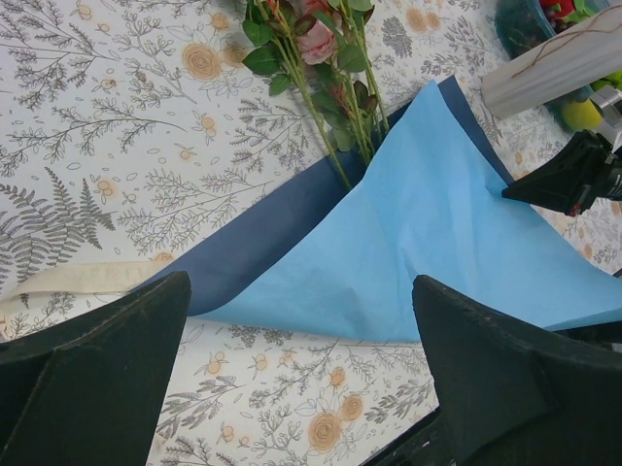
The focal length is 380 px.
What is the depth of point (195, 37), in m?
0.387
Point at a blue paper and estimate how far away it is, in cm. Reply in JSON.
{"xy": [426, 213], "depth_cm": 47.5}
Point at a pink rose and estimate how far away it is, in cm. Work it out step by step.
Location: (318, 44)
Edges: (307, 33), (327, 58)
Size in pixels = sqrt((327 - 307)^2 + (58 - 33)^2) = 32 px
Real size: about 3.4 cm
Depth = focal length * real size / size in pixels = 380 * 3.4 / 32 = 40.4 cm
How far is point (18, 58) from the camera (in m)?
0.308
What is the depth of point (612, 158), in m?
0.459
